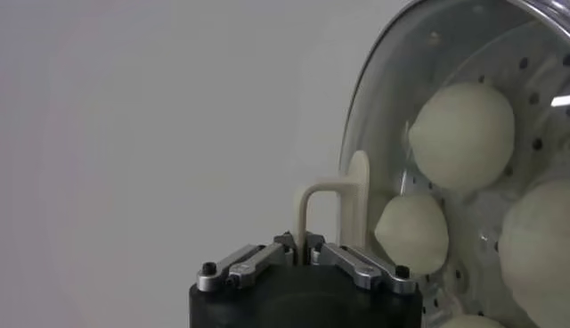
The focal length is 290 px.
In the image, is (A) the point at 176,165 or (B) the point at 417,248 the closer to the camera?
(B) the point at 417,248

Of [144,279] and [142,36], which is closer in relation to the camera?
[142,36]

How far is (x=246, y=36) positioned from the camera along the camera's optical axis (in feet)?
1.50

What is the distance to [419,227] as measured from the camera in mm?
268

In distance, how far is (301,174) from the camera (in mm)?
488

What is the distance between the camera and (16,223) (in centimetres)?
47.2

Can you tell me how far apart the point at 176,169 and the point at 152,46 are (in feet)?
0.64

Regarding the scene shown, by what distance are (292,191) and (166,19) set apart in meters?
0.33

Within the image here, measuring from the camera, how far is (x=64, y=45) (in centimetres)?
44.3

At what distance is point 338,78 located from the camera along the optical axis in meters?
0.47

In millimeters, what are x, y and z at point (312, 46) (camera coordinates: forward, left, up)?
(466, -41, 189)

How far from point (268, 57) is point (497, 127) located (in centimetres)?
34.8

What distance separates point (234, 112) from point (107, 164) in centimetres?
22.1

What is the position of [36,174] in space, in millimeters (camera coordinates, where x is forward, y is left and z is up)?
(465, 402, -14)

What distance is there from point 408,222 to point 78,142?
0.49 meters

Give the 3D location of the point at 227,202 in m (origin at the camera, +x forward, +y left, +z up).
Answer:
(0.485, 0.097, -0.062)

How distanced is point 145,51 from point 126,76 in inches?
1.92

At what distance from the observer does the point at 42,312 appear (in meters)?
0.49

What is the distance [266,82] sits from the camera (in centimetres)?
46.7

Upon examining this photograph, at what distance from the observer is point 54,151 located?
462 millimetres
